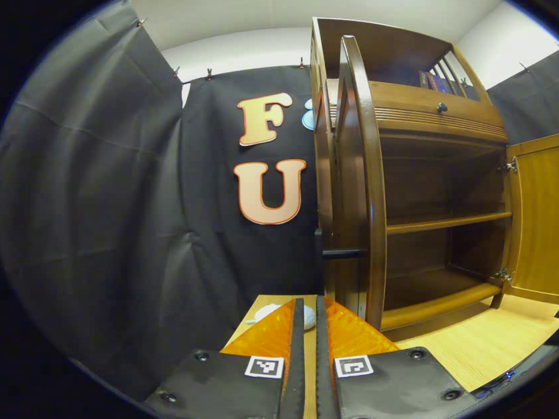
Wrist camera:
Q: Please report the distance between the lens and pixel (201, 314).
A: 877 millimetres.
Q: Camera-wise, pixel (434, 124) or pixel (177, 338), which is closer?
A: Pixel (434, 124).
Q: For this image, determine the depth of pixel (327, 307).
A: 116 millimetres.
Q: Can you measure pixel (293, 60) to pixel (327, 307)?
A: 1355 millimetres.
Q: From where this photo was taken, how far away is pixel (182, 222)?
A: 933 millimetres.
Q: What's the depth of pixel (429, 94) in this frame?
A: 358 millimetres.
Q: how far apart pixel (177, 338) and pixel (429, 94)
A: 1337 millimetres.
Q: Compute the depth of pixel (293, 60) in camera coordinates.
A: 966 millimetres.
